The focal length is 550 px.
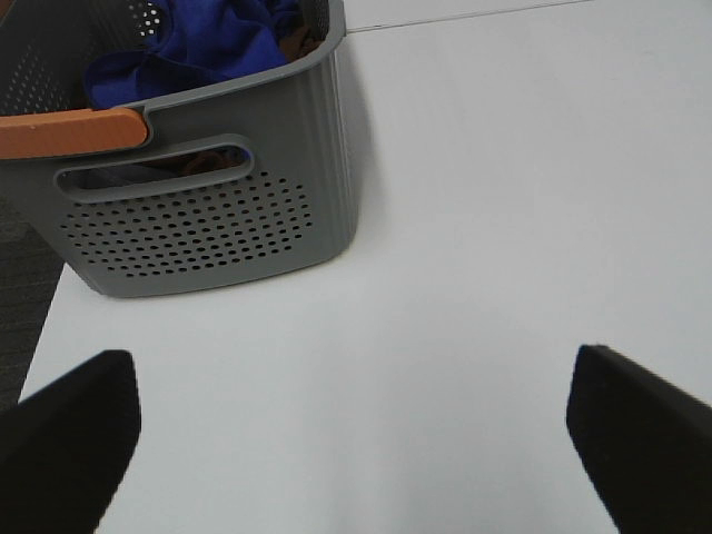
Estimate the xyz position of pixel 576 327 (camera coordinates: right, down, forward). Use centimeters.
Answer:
(16.2, 6.2, 40.1)

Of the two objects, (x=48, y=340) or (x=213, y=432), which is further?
(x=48, y=340)

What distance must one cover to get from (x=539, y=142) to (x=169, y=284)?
360mm

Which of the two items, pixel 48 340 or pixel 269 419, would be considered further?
pixel 48 340

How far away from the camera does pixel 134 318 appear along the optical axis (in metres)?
0.446

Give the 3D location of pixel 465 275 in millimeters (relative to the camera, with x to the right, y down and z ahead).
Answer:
(89, 26, 440)

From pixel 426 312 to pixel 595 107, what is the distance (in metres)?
0.296

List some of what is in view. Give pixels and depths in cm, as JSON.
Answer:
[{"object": "royal-blue towel", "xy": [210, 46], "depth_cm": 52.8}, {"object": "orange handle", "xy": [72, 132], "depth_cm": 30.3}, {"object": "grey perforated basket", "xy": [199, 221], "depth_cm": 38.4}]

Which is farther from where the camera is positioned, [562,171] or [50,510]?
[562,171]

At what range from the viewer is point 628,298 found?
0.412 m

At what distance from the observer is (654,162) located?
497mm

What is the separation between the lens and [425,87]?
604 millimetres

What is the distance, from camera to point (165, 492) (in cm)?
35.6

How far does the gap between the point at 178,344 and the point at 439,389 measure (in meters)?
0.201

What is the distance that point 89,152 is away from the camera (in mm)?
316

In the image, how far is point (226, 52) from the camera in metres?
0.536

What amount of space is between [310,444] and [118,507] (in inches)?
5.00

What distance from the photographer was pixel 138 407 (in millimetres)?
121
